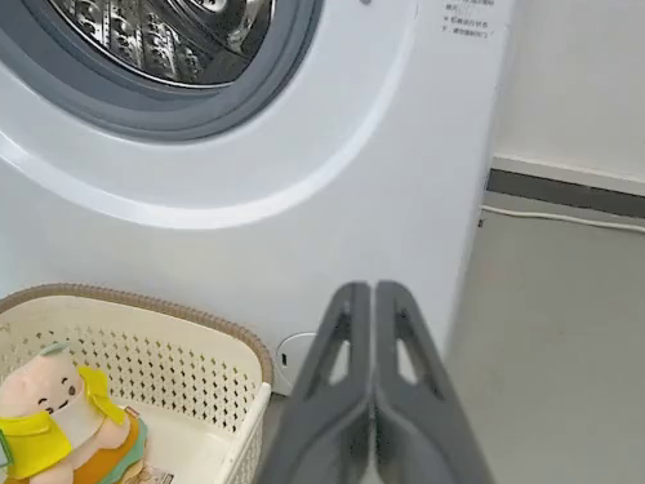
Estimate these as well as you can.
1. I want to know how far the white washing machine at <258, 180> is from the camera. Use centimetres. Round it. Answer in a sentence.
It's 55cm away.
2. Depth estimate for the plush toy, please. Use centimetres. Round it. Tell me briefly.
Roughly 55cm.
